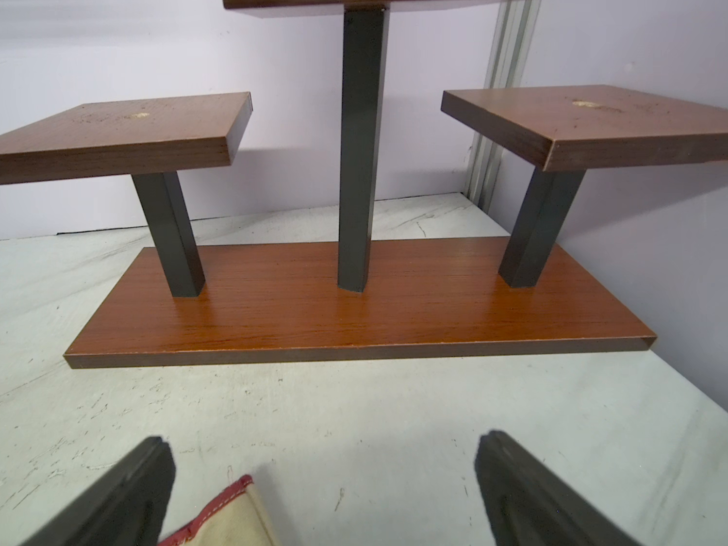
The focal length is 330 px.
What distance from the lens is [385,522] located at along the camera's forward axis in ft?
0.604

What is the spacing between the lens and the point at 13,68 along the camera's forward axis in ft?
0.944

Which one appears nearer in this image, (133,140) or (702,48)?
(133,140)

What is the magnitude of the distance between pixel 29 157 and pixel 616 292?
45.9cm

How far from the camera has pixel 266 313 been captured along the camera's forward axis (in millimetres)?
279

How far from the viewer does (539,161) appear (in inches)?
7.45

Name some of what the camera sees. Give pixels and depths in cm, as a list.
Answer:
- wooden stand [364,308]: 29.2 cm
- cloth [228,519]: 15.9 cm

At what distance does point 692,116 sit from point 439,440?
0.792 feet

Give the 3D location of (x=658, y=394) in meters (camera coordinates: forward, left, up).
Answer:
(0.269, -0.210, -0.082)

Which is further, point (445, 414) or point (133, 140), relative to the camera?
point (445, 414)

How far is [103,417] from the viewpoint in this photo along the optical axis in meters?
0.210

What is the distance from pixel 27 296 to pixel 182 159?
29.0 cm

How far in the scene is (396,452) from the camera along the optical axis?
0.214m

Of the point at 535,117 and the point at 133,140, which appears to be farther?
the point at 535,117

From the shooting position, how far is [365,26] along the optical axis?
190mm

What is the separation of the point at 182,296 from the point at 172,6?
0.274 m

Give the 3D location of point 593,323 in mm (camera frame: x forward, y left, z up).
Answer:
(297, -185, -39)

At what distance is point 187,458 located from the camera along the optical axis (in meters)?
0.196
